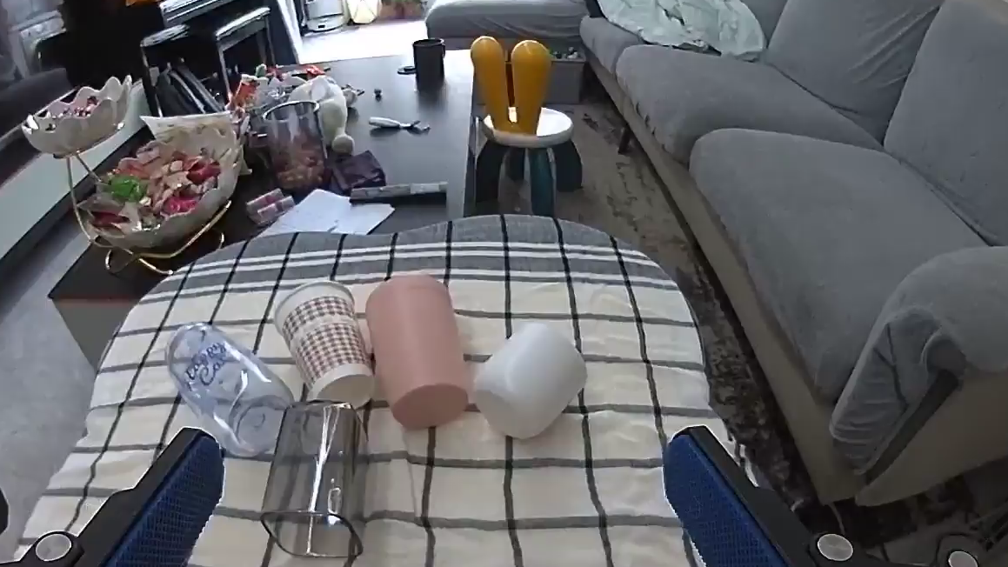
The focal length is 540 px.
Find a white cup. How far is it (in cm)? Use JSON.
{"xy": [524, 386], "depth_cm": 35.8}
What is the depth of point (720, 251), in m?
1.008
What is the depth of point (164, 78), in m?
2.122
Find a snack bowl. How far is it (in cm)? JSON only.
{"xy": [75, 123], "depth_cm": 60.1}
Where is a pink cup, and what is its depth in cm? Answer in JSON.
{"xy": [413, 327], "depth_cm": 40.3}
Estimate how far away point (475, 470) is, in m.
0.370
